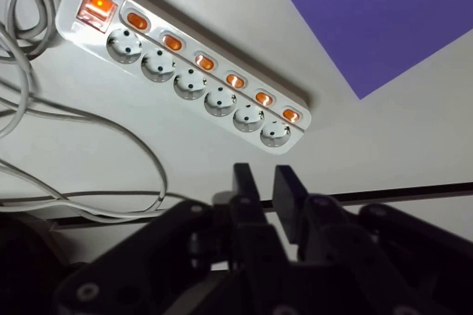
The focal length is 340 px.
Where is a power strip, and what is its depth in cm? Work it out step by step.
Position in the image: (112, 23)
Endpoints: (163, 96), (200, 34)
Size in the image = sqrt((200 - 163)^2 + (96 - 34)^2) = 72 px
True size: about 8.3 cm
Distance = focal length * true size / size in the image = 340 * 8.3 / 72 = 39.2 cm
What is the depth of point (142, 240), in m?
0.102
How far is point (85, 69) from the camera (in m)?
0.431
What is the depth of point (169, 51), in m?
0.377
